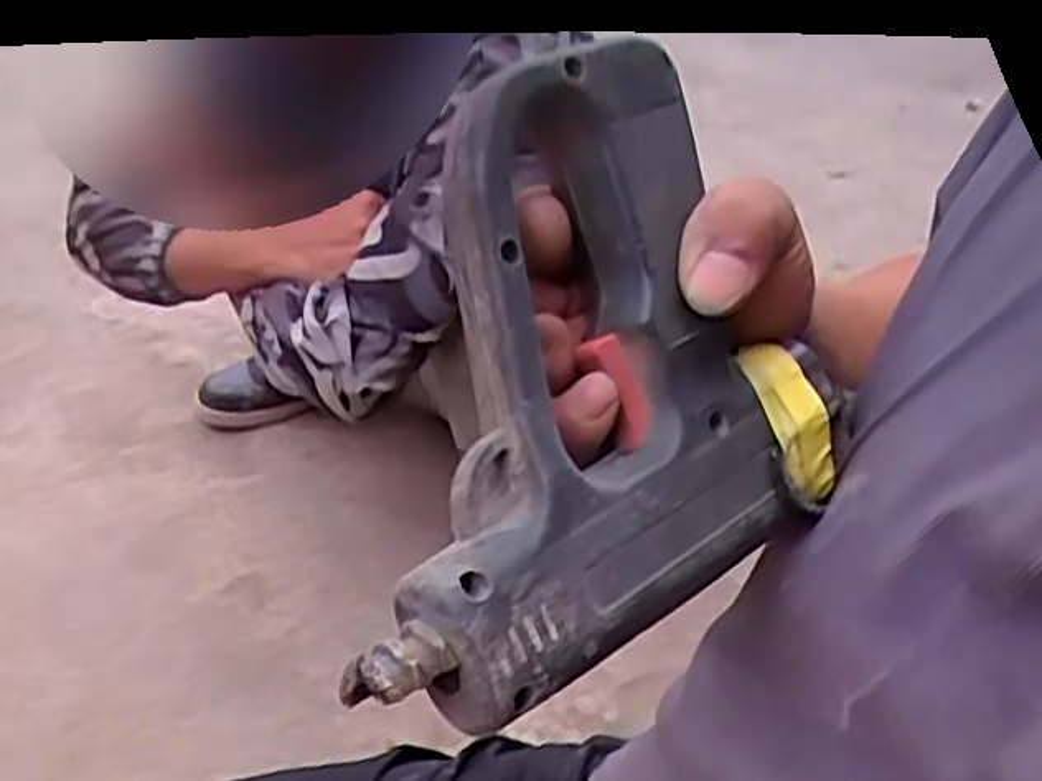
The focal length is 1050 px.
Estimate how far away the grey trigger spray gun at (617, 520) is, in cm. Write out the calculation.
Opposite edges: (635, 34), (497, 732)
Real size: about 21.7 cm
Size in the image = sqrt((635 - 497)^2 + (732 - 34)^2) = 712 px
Depth = focal length * real size / size in the image = 1050 * 21.7 / 712 = 32.0 cm
